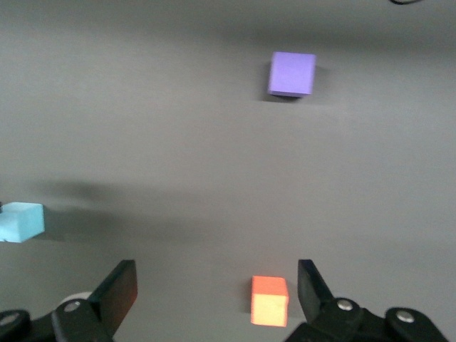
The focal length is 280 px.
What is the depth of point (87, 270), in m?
0.58
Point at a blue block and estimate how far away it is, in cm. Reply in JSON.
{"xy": [19, 221], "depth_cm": 51.3}
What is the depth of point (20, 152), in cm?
55.0
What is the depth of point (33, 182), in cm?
55.9
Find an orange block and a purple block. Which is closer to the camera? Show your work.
Orange block: pixel (269, 300), depth ≈ 50.0 cm
Purple block: pixel (291, 73), depth ≈ 43.5 cm
Depths: 43.5 < 50.0
Closer: purple block
